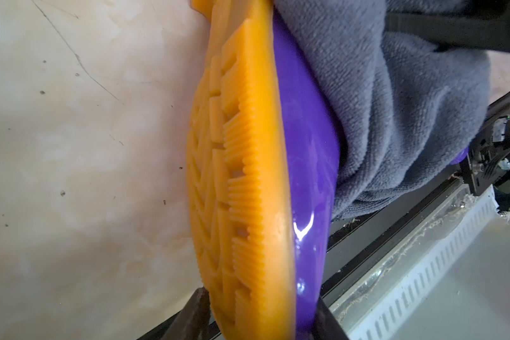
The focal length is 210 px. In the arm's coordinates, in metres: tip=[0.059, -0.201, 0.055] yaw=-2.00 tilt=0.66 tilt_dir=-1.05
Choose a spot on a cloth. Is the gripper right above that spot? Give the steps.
Cloth: at (406, 91)
Where the gripper would land: (249, 302)
Gap right in the picture ≈ 0.059 m
Gap up in the picture ≈ 0.087 m
Picture right, in the arm's axes = (cos(yaw), sin(yaw)) = (cos(-2.00), sin(-2.00)) = (-0.416, -0.909)
Picture up, in the arm's axes = (-sin(yaw), cos(yaw)) = (0.909, -0.416)
Move = gap right · picture right + gap up · picture up = 0.059 · (-0.416, -0.909) + 0.087 · (0.909, -0.416) = (0.055, -0.090) m
New position = tip + move = (0.059, -0.201) + (0.055, -0.090) = (0.114, -0.291) m
Distance to move = √(0.055² + (-0.090)²) = 0.105 m
Lined up (within 0.02 m)? 0.105 ≥ 0.02, so no
